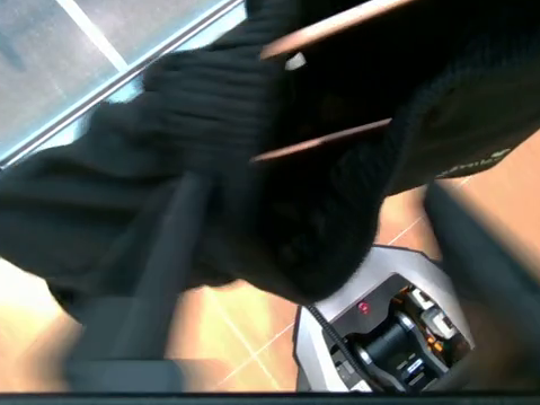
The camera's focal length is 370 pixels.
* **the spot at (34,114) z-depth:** 126.3 cm
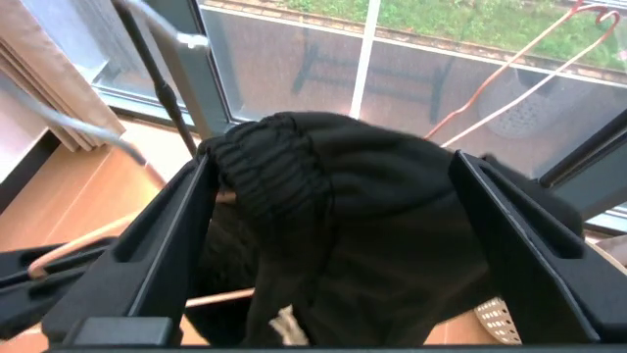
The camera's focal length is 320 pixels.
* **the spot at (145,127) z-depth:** 151.1 cm
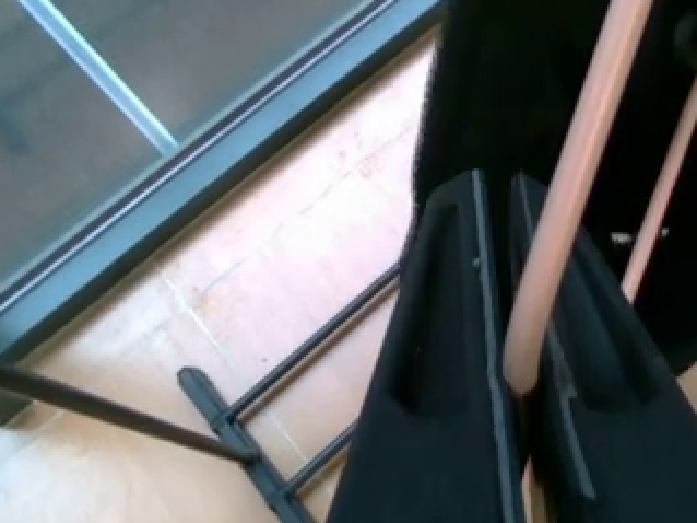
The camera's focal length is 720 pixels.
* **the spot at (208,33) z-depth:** 123.2 cm
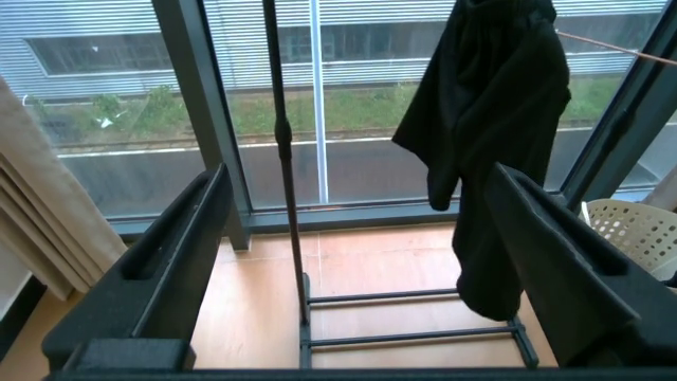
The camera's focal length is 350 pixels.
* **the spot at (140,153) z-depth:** 129.3 cm
